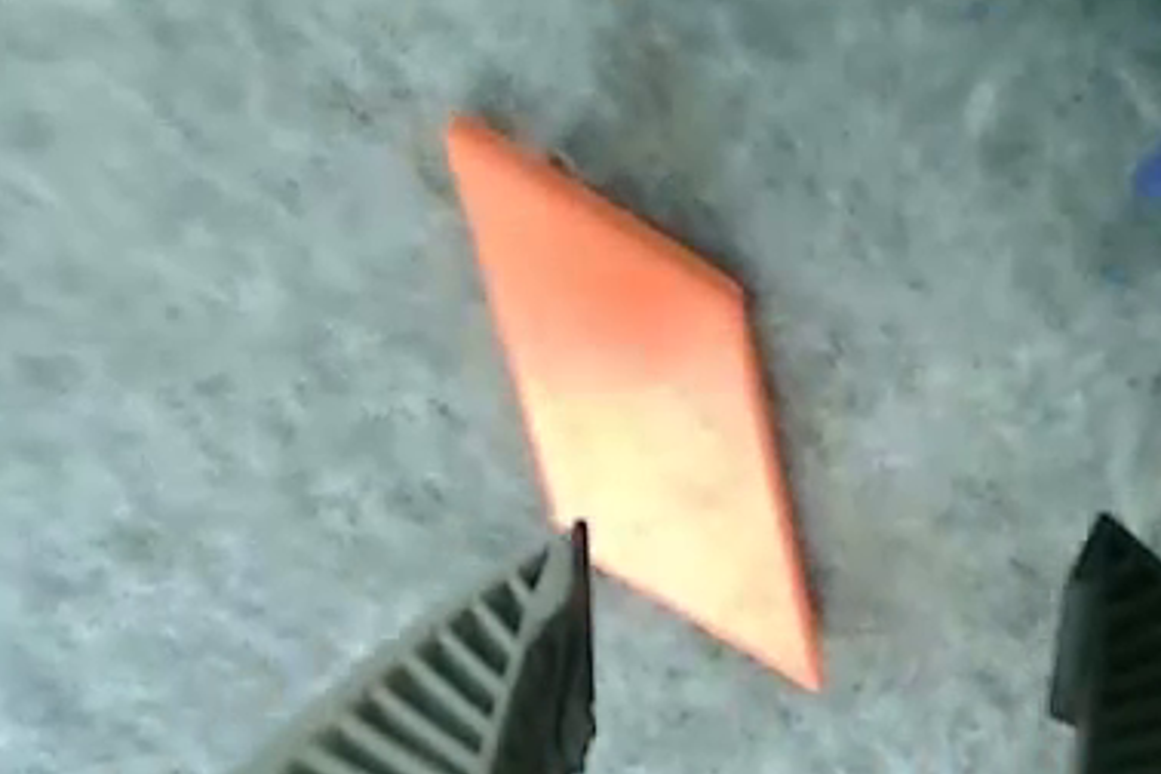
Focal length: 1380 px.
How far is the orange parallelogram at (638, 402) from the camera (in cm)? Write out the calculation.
Physical size ≈ 2.7 cm
Edges: (525, 434), (759, 369)
Apparent size = √((759 − 525)² + (434 − 369)²) = 243 px
Depth = focal length × physical size ÷ apparent size = 1380 × 2.7 ÷ 243 = 15.3 cm
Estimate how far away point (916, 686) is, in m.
0.167
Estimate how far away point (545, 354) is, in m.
0.147
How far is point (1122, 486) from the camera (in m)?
0.157
